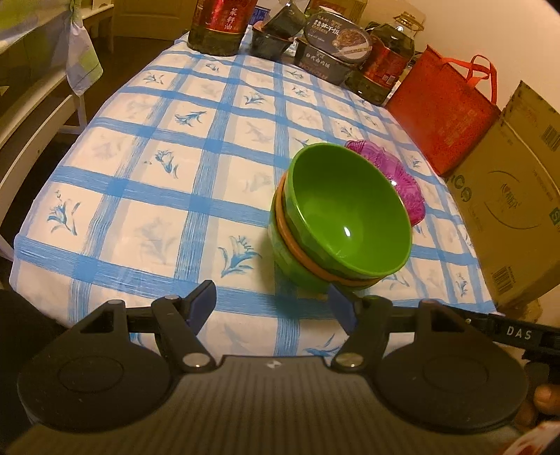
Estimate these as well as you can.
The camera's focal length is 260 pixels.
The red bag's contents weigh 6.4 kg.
Is the camera more than 150 centimetres away from the red bag at pixel x=445, y=104? Yes or no?
No.
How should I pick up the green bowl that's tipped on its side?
Grip the rim gently and lift slowly.
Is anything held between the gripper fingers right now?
No, the gripper is open with nothing between its fingers.
How far does the camera sit from the surface at x=372, y=35, in centimeters? Number only.
63.6
How far is the surface at x=472, y=92 away from the surface at x=383, y=311, in centimeters? Number only.
74.9
Report the point-to-point distance between the blue-checked tablecloth at pixel x=168, y=174 and the red bag at pixel x=445, y=104. (in centimeters) Number only.
74.5
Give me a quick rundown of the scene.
A table with a blue and white checked cloth has green bowls and a pink item on it, with jars and containers at the far end. A red bag and cardboard boxes sit along the right side. Dark gripper fingers show at the bottom of the frame.
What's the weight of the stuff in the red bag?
6.4 kg
